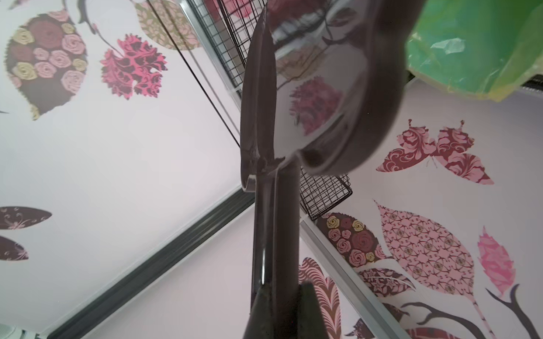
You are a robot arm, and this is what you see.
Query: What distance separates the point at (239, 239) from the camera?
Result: about 0.492 metres
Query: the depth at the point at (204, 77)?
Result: about 0.399 metres
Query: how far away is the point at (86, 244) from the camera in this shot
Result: about 0.445 metres
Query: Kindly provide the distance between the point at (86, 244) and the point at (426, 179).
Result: about 0.602 metres
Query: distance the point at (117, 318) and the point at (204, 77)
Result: about 0.449 metres
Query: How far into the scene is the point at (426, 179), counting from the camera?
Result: about 0.422 metres
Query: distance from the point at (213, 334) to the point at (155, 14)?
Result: about 0.450 metres
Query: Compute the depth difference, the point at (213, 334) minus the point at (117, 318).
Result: about -0.087 metres
